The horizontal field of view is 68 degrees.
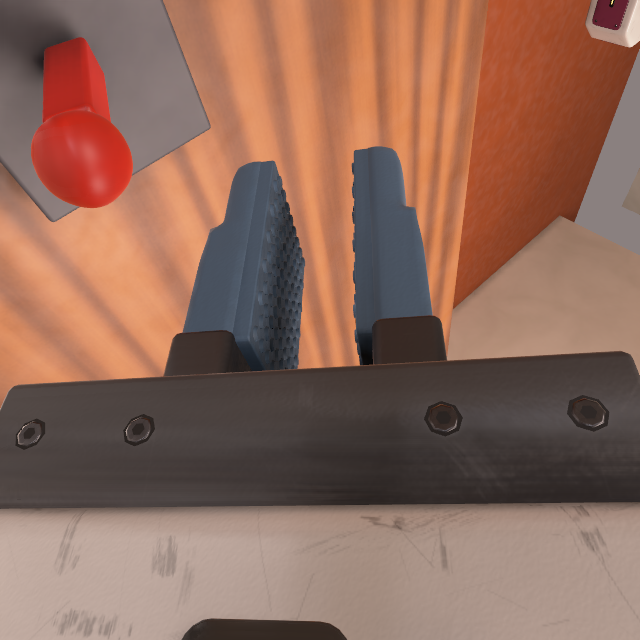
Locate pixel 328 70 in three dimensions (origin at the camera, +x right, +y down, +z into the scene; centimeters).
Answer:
(0.5, -15.7, 29.8)

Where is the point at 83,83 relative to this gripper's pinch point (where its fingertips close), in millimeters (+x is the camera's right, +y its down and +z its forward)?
(-78, -48, 25)

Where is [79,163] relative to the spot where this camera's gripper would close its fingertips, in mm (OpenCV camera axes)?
(-68, -14, 2)

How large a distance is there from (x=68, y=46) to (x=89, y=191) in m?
0.08

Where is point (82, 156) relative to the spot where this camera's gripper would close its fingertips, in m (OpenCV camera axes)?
(-0.067, -0.016, 0.002)

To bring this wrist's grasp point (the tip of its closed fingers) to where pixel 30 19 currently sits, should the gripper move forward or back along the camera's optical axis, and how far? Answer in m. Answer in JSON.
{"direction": "forward", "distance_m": 0.042}

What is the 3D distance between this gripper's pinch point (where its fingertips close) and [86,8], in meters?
0.14

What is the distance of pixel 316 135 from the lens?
323 mm

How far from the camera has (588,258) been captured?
305.1cm

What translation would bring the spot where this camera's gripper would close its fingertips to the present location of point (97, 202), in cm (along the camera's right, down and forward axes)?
(-6.8, -0.6, 1.3)

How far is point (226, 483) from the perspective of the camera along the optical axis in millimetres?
62

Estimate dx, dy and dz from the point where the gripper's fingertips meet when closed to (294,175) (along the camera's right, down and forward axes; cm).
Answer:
(-1.9, -7.2, 20.3)

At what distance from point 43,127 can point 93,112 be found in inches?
0.58

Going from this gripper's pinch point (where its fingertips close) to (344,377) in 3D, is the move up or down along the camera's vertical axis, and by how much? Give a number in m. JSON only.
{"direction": "down", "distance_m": 0.037}

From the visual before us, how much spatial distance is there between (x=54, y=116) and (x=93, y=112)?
0.01 metres

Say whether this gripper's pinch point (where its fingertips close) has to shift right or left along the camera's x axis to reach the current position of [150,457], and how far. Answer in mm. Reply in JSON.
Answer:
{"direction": "left", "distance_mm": 25}

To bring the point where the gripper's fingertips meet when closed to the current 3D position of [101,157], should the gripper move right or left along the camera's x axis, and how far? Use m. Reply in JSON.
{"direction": "left", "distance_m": 0.063}

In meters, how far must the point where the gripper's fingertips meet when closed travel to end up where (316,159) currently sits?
0.22

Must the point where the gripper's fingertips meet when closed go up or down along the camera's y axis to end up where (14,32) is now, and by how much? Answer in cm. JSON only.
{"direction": "up", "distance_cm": 7.4}

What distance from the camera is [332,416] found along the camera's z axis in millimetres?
65
